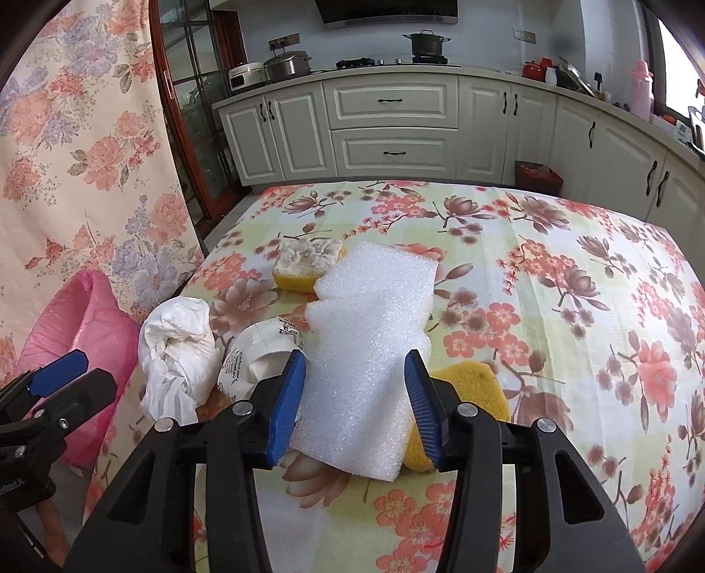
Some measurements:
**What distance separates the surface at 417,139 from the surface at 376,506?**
62.0 inches

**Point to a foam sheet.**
365,347

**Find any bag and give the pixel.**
176,347

